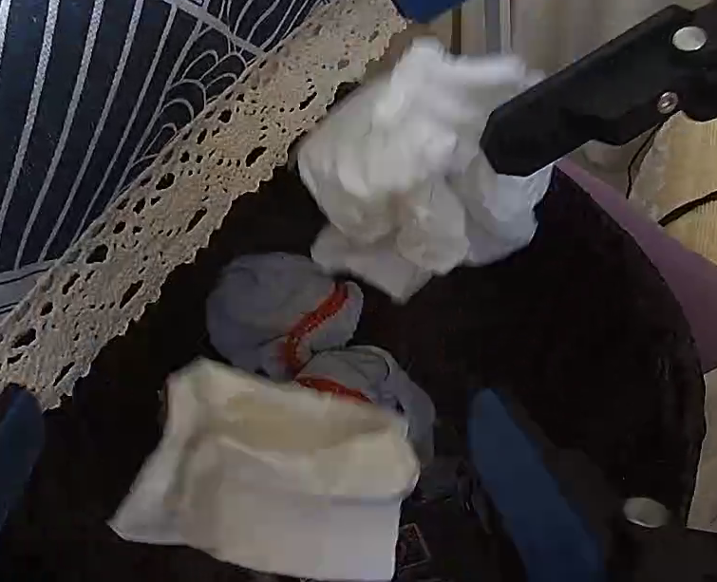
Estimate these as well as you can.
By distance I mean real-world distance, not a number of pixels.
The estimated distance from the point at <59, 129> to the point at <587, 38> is 39.8 inches.
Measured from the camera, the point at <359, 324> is 11.9 inches away.
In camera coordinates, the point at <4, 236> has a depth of 4.1 inches.
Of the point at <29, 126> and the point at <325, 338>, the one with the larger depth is the point at <325, 338>.
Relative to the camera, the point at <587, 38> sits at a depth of 35.6 inches.
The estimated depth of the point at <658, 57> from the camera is 4.2 inches.
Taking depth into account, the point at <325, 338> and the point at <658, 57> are 8.5 inches apart.
